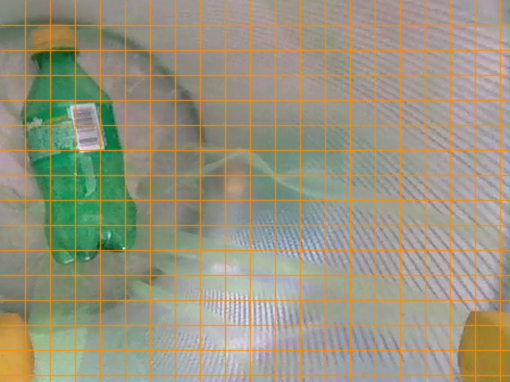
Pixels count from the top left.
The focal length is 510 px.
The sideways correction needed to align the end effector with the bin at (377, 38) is 6.0 centimeters right.
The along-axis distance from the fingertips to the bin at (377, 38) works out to 15.4 centimeters.
